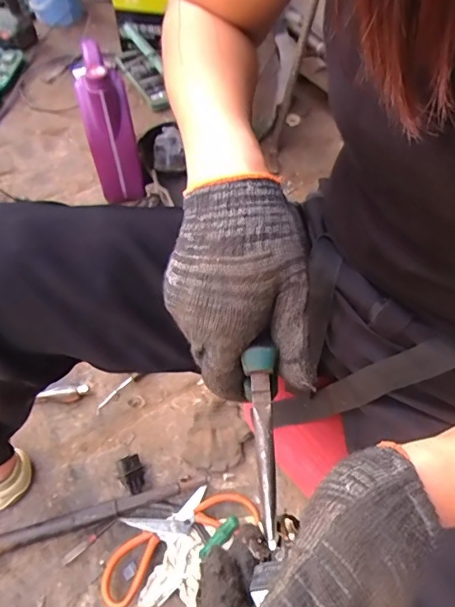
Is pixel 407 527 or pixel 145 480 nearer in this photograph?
pixel 407 527

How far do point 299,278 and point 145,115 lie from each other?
1182mm

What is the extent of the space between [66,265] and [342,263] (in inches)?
9.64

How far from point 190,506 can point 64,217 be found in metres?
0.485

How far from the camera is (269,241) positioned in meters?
0.249

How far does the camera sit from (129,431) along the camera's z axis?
74.5cm

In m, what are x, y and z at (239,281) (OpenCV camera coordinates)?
(0.007, -0.012, 0.244)

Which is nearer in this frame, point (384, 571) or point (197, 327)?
point (384, 571)

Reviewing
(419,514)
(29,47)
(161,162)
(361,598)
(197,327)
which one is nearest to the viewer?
(361,598)

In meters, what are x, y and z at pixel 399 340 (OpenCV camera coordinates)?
(0.151, 0.032, 0.386)

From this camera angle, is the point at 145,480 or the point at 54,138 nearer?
the point at 145,480

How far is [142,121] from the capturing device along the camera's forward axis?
1.278 metres

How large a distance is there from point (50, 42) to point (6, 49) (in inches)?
5.38

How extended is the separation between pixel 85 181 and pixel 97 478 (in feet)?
2.152

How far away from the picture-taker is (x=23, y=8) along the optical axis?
132.1 centimetres

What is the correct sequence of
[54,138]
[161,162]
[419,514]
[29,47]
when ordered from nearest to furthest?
[419,514], [161,162], [54,138], [29,47]

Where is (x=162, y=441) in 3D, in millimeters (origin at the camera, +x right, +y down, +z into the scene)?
(-105, 222, 736)

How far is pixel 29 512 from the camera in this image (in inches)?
26.28

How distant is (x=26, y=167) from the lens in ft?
3.470

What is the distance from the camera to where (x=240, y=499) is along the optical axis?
68.1 cm

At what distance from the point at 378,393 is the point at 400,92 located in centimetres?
30.2

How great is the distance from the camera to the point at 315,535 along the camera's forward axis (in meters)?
0.179

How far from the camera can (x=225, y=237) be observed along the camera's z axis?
9.80 inches
